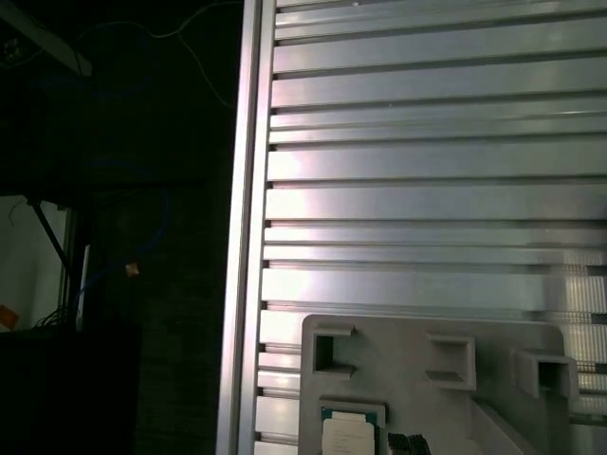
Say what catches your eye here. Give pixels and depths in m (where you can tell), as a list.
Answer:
- cpu (350, 431)
- tray (427, 332): 0.338 m

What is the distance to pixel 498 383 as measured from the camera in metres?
0.326

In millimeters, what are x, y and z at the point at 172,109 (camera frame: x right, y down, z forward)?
(-485, -455, 1376)

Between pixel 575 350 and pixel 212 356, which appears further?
pixel 212 356

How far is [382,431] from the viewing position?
0.334 metres

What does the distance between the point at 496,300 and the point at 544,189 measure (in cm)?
11.2

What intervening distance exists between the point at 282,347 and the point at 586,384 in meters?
0.264

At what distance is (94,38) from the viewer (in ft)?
4.614

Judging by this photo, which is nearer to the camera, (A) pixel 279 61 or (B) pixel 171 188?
(A) pixel 279 61

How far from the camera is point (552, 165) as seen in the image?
34.1cm

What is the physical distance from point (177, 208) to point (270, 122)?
102.9cm

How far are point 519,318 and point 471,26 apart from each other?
0.901 ft

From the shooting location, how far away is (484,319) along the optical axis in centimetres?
33.7

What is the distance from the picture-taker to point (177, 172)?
1369 millimetres

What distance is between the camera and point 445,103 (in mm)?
351

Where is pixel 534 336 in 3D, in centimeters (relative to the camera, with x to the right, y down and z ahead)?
(20.4, 9.2, 33.0)

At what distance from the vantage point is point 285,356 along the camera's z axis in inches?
13.53

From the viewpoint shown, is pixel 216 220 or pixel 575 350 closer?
pixel 575 350
